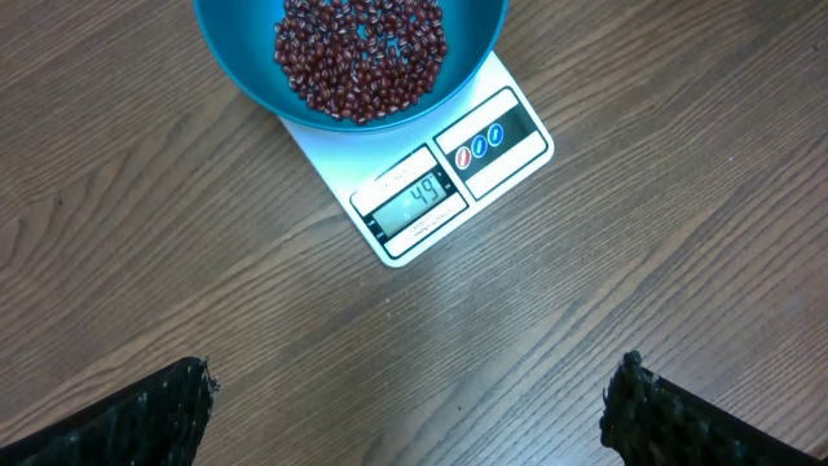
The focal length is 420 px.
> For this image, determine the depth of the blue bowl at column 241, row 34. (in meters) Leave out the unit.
0.252
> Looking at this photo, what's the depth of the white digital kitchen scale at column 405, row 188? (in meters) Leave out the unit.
0.300
